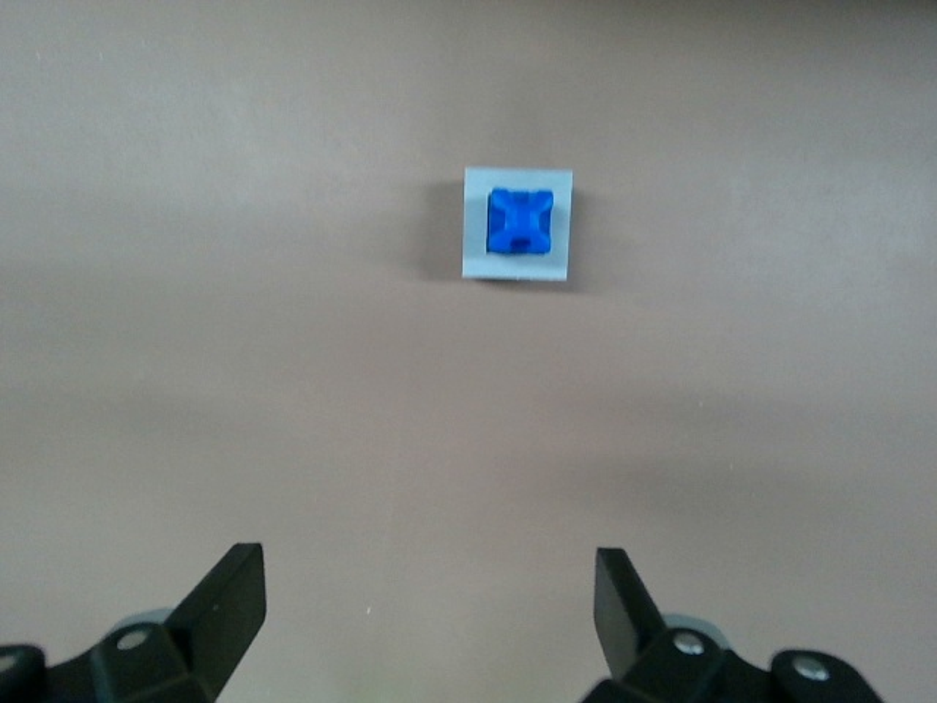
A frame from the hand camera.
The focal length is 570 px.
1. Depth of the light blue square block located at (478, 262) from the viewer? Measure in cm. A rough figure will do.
48
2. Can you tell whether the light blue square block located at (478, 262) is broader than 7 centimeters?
Yes
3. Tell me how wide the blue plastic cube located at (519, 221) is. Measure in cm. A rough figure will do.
5
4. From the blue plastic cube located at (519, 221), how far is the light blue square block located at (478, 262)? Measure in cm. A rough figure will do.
8
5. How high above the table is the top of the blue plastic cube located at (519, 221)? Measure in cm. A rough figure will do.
14
